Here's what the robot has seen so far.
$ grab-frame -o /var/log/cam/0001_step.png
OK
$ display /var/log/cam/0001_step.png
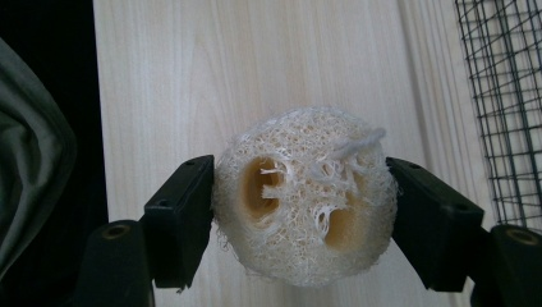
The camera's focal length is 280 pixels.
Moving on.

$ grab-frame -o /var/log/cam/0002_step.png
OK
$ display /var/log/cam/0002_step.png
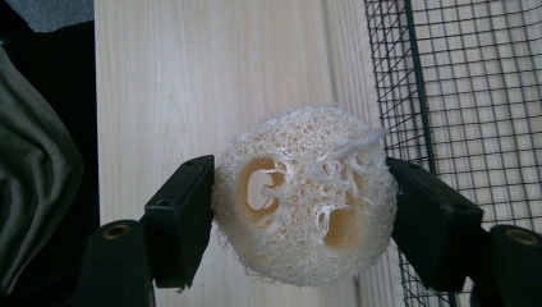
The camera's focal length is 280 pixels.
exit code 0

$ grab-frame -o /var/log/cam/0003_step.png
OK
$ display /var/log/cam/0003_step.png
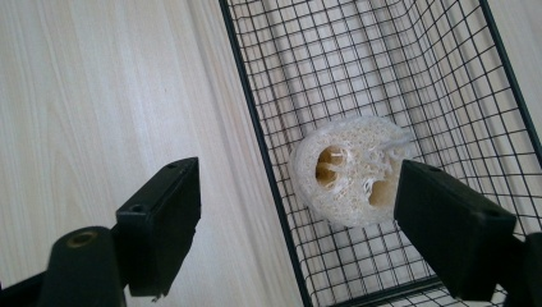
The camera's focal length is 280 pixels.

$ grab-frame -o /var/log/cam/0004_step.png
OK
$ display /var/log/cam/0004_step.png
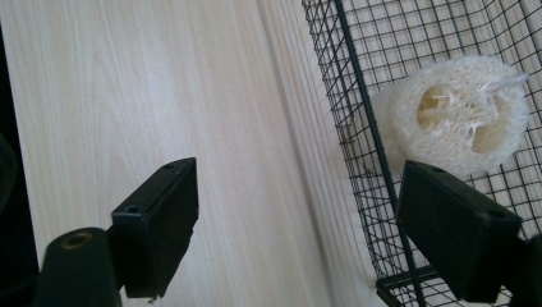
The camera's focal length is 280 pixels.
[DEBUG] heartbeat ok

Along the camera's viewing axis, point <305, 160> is 0.215 m out.
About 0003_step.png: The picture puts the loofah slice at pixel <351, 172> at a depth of 0.148 m.
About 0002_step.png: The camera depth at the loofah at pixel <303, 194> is 0.083 m.
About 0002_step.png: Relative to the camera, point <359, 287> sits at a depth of 0.219 m.
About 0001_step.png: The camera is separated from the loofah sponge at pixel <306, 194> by 0.083 m.
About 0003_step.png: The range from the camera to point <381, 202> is 0.148 m.
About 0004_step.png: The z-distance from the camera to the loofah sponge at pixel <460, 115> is 0.138 m.
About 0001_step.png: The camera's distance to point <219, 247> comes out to 0.176 m.
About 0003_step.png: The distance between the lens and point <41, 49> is 0.245 m.
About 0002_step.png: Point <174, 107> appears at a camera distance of 0.243 m.
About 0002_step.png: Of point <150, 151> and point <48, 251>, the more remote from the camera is point <48, 251>.
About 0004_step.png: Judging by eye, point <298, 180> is 0.214 m from the camera.
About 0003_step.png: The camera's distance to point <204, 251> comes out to 0.224 m.
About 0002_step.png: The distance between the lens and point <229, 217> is 0.090 m.
